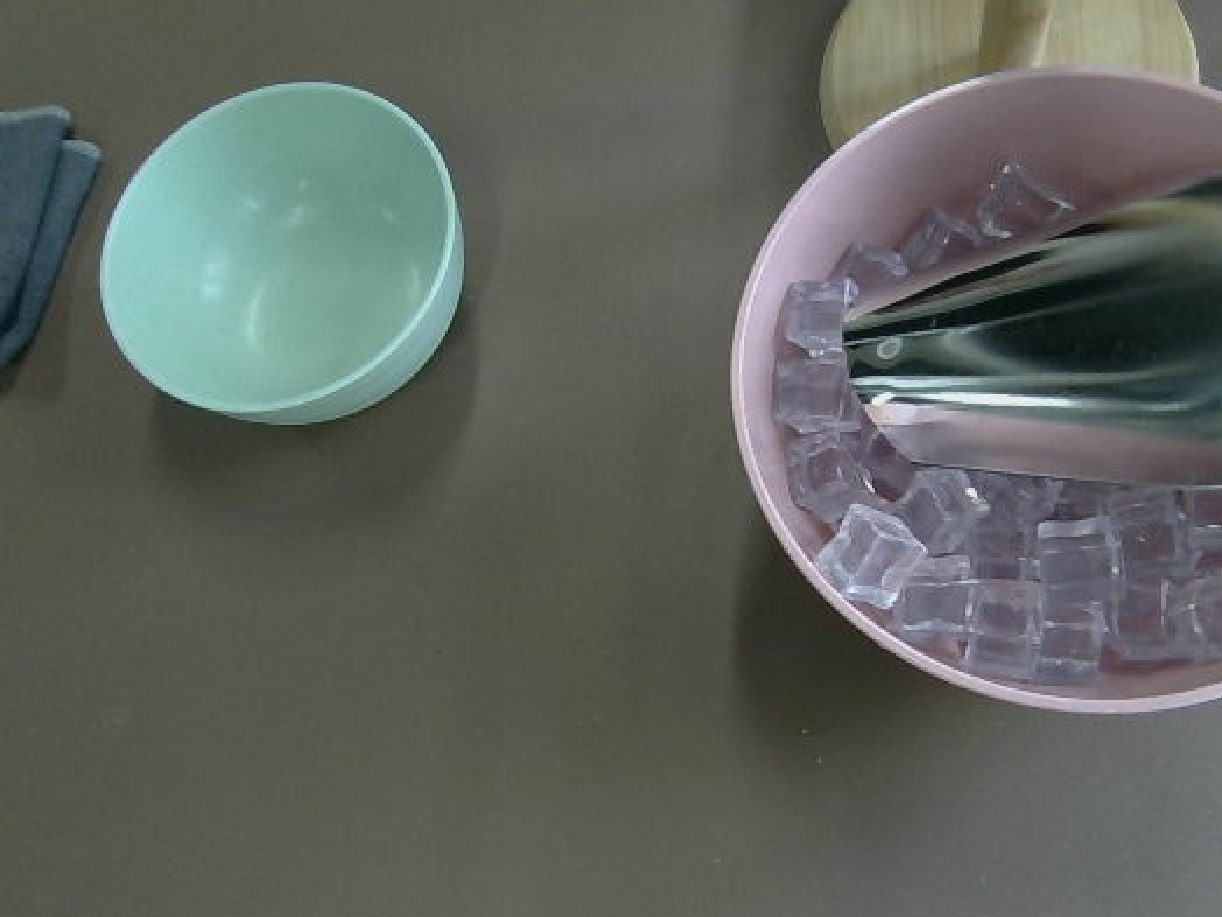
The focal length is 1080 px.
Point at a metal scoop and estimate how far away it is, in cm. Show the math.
Position in the image: (1190, 337)
Edges: (1137, 204), (1221, 483)
Size in pixels = √((1221 - 1137)² + (483 - 204)²) = 291 px
Actual size ≈ 8.2 cm
Depth = focal length × actual size / size in pixels = 1080 × 8.2 / 291 = 30.4 cm
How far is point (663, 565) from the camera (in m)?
0.40
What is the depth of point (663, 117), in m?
0.45
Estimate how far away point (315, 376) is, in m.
0.43
